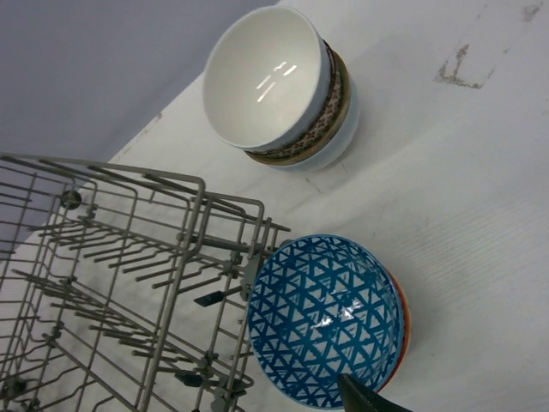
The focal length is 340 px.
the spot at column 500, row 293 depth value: 0.232 m
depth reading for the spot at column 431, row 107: 0.271 m
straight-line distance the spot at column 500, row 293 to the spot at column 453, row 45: 0.195 m
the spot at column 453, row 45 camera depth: 0.269 m
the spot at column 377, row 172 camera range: 0.286 m
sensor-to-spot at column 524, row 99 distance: 0.243 m
